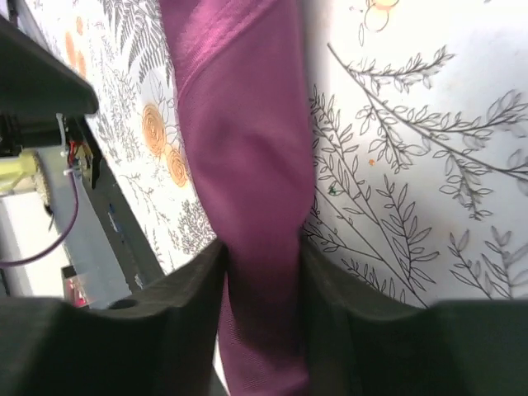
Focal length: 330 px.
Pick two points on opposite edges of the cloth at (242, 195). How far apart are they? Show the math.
Physical size: about 4.8 cm
Endpoints: (200, 200), (313, 189)
Apparent size = sqrt((313 - 200)^2 + (200 - 189)^2) = 114 px
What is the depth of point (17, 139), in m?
0.389
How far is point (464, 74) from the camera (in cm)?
8.8
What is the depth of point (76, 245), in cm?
64.3
